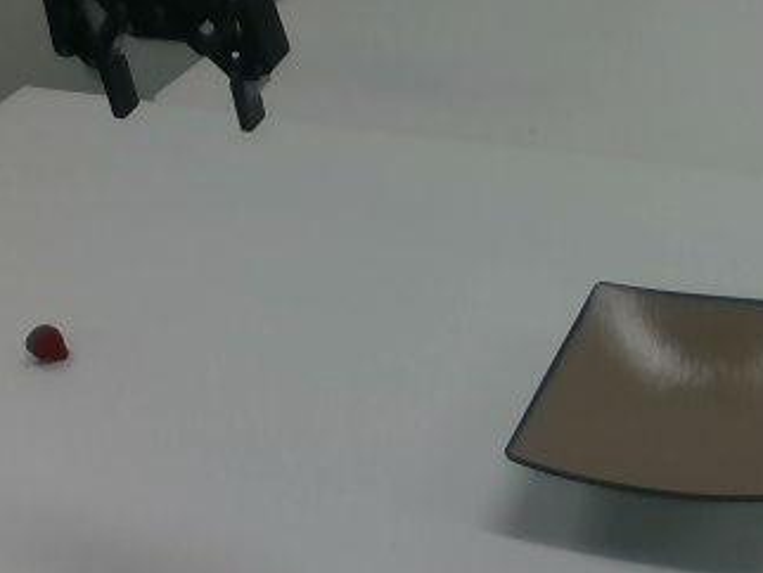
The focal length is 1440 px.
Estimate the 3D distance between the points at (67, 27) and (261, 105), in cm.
12.9
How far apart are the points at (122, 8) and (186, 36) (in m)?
0.04
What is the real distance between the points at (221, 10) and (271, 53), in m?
0.04
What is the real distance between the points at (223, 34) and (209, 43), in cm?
1.5
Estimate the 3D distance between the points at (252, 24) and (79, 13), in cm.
13.0
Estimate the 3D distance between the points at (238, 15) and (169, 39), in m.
0.06
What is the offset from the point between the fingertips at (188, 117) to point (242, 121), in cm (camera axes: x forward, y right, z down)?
-2.7, 4.0, 0.5
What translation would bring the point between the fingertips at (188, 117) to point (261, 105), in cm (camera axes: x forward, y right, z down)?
-2.4, 5.1, -0.6
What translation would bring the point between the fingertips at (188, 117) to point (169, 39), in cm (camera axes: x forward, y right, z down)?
-4.8, -0.1, -4.4
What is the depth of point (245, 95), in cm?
88.4
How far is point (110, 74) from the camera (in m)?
0.91
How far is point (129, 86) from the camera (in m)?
0.93
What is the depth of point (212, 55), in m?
0.86
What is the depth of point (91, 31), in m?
0.92
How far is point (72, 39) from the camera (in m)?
0.90
